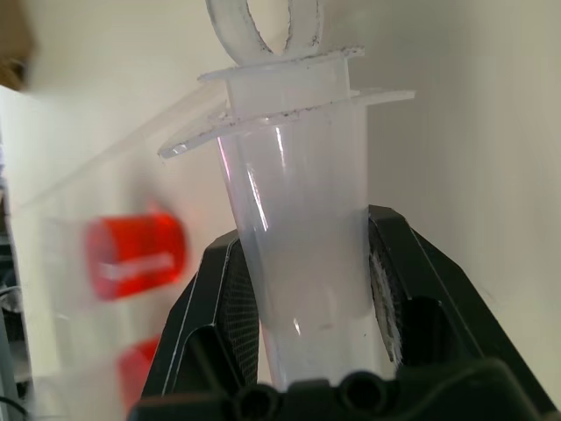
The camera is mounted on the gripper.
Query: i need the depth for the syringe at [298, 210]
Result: 7.6 centimetres.
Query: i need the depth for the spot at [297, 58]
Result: 6.9 centimetres.
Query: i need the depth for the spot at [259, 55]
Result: 7.1 centimetres.
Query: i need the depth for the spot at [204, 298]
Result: 6.6 centimetres.
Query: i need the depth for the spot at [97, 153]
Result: 34.4 centimetres.
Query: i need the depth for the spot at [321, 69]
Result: 7.0 centimetres.
